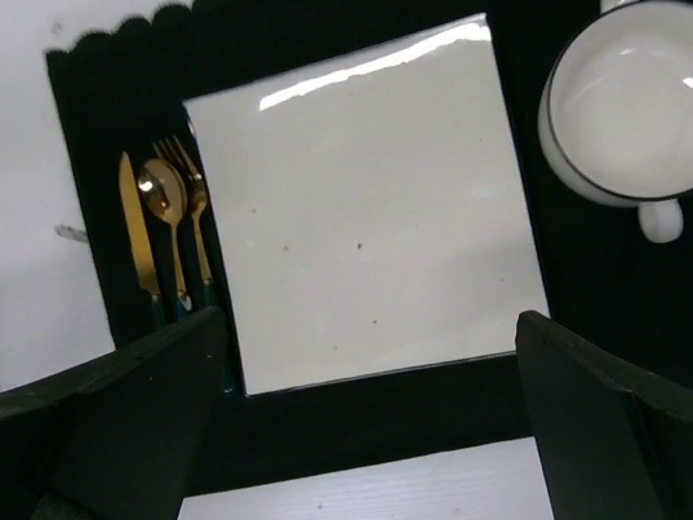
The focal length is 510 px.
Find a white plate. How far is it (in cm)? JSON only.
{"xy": [364, 177], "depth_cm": 34.2}
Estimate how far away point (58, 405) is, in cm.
7.9
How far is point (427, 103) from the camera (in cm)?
32.9
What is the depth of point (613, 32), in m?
0.279
